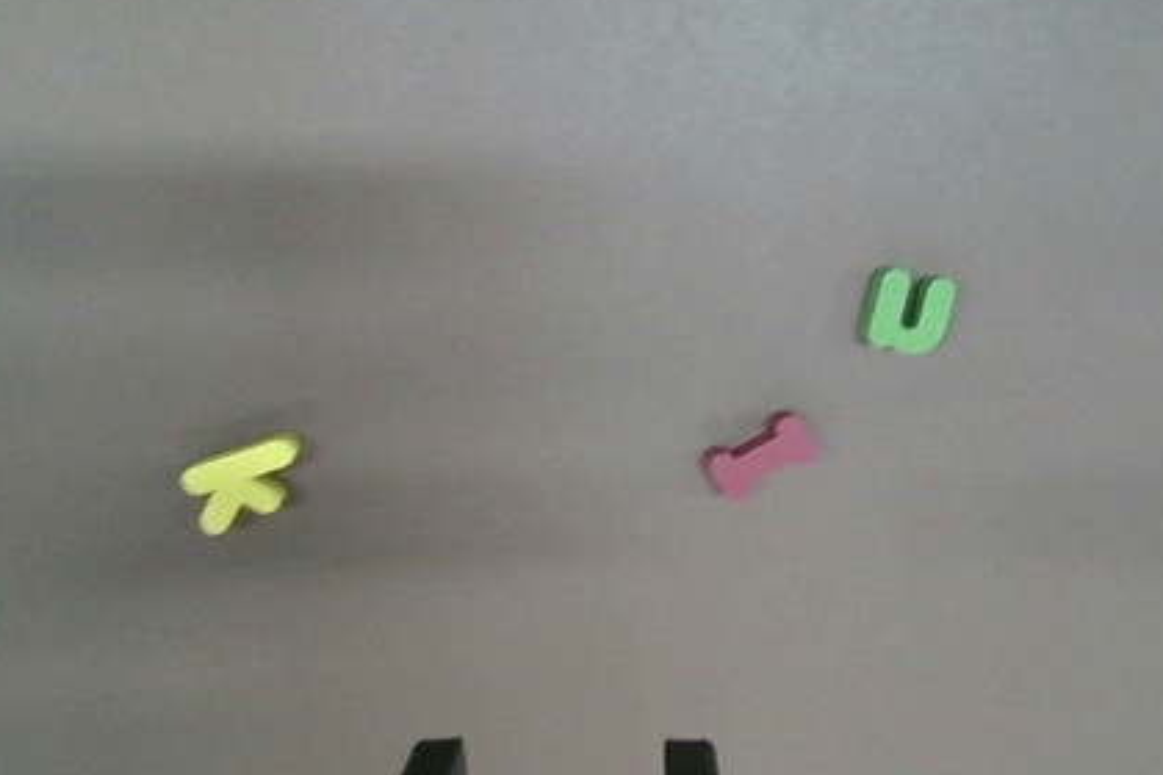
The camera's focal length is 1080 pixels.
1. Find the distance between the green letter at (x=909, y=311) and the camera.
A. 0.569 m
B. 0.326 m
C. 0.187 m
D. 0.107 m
B
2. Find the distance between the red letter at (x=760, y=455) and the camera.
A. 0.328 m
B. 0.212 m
A
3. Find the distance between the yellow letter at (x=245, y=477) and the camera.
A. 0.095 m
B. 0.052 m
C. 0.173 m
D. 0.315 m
D
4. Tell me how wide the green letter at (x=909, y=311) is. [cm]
2.6 cm.
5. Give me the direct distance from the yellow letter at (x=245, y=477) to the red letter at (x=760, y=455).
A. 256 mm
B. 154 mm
B
